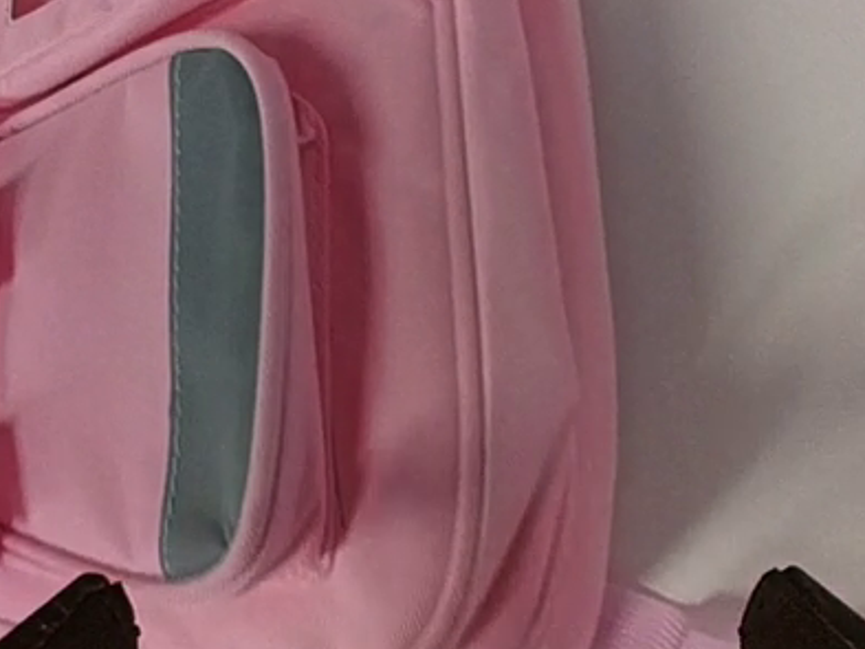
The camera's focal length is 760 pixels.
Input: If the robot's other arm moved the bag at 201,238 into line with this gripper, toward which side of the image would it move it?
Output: right
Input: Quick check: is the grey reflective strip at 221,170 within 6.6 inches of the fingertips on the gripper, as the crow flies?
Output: Yes
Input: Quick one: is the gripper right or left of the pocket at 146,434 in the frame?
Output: right
